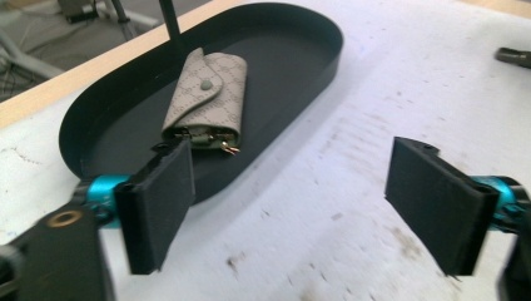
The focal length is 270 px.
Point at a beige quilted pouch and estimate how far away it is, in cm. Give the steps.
Position in the image: (203, 116)
Opposite edges: (175, 95), (242, 104)
Size in pixels = sqrt((242 - 175)^2 + (104 - 95)^2) = 68 px
True size: about 5.7 cm
Distance = focal length * true size / size in pixels = 270 * 5.7 / 68 = 22.6 cm
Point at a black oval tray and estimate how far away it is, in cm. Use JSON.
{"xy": [286, 40], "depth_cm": 32.9}
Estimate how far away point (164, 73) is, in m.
0.279
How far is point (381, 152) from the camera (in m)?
0.229
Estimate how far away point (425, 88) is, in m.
0.284
